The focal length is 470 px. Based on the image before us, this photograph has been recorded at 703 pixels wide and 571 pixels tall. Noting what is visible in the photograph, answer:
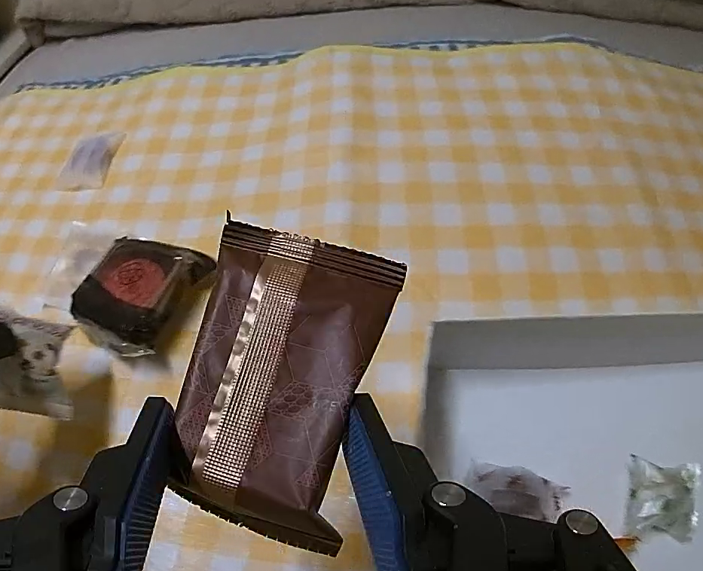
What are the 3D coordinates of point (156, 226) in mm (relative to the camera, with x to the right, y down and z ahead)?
(-148, -46, 332)

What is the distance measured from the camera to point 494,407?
0.23m

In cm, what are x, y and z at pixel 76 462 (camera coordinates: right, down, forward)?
(-16.0, 10.9, 22.8)

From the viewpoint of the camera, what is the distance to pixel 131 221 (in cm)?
33.6

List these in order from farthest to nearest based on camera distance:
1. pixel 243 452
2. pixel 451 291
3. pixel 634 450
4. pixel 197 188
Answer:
pixel 197 188
pixel 451 291
pixel 634 450
pixel 243 452

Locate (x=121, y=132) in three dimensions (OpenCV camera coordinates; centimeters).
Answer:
(-21.8, -15.2, 39.4)

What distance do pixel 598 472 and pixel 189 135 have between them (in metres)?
0.40

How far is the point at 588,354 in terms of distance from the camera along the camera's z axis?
0.757 ft

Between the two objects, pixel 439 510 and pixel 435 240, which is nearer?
pixel 439 510

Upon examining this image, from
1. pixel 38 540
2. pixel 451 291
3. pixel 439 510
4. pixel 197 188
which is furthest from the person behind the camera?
pixel 197 188

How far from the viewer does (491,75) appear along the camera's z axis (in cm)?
38.5

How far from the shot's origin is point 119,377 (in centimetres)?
26.2

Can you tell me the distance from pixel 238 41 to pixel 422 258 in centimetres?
40.6

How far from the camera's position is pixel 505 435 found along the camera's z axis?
0.23 metres

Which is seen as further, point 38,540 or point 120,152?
point 120,152

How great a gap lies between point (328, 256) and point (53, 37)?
2.620 feet

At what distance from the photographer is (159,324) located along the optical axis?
26.7cm

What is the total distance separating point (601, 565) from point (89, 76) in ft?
2.15

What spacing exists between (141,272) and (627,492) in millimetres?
320

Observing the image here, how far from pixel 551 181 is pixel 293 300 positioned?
0.28 meters

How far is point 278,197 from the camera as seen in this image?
1.091ft

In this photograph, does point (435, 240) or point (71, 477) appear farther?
point (435, 240)

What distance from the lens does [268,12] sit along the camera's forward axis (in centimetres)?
55.0
